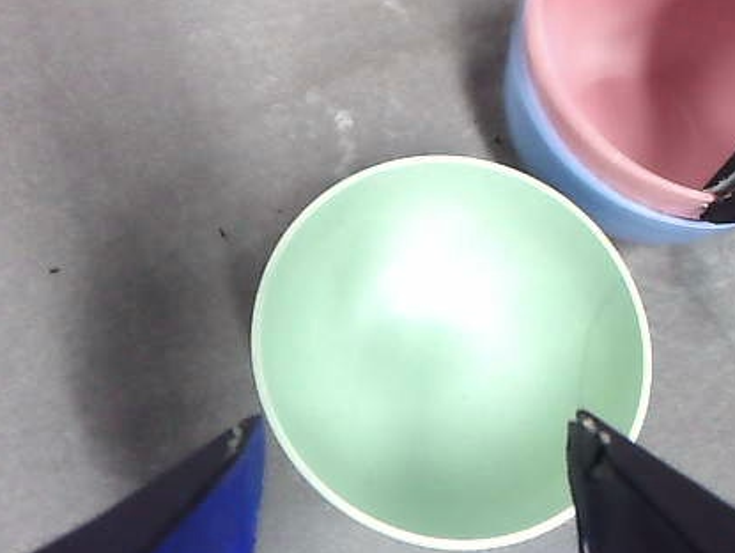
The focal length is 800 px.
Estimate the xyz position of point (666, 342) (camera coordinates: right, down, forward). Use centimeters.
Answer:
(14.4, 3.2, 38.0)

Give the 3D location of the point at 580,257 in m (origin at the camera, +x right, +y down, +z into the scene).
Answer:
(0.087, -0.008, 0.325)

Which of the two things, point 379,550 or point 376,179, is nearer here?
point 376,179

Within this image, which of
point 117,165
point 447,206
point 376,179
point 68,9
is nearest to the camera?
point 376,179

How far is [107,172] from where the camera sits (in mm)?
391

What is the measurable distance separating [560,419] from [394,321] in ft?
0.280

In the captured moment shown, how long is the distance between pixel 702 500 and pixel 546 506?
19.8cm

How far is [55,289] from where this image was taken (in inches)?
14.57

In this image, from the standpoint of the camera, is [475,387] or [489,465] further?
[475,387]

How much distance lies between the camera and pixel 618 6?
0.386 m

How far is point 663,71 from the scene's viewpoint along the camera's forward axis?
1.318ft

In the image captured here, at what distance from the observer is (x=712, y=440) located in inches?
14.36

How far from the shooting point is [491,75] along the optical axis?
1.401 ft

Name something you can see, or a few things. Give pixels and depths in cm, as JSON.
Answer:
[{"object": "green bowl", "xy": [450, 350], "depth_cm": 36.3}]

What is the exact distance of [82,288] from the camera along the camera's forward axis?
37.1 cm

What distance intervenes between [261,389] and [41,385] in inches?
4.81

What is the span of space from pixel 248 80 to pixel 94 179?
0.091 meters

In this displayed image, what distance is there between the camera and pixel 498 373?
357 millimetres
